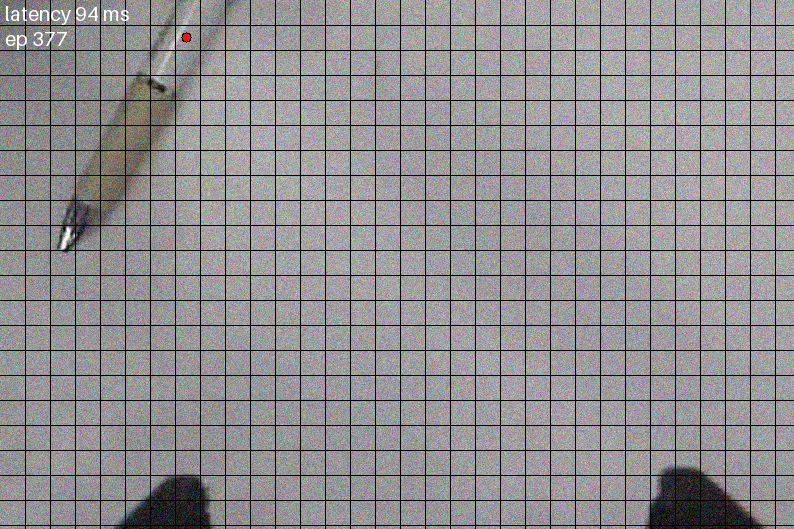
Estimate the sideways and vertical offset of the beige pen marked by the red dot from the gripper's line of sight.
Go 0.06 meters left and 0.02 meters up.
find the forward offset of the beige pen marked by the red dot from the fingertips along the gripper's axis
0.19 meters ahead.
